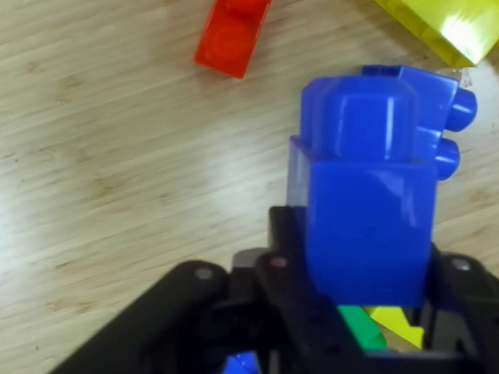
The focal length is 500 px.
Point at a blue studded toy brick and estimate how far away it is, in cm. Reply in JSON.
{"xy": [363, 183], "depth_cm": 12.8}
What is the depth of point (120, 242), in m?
0.353
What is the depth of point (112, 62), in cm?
32.6
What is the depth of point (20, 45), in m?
0.317
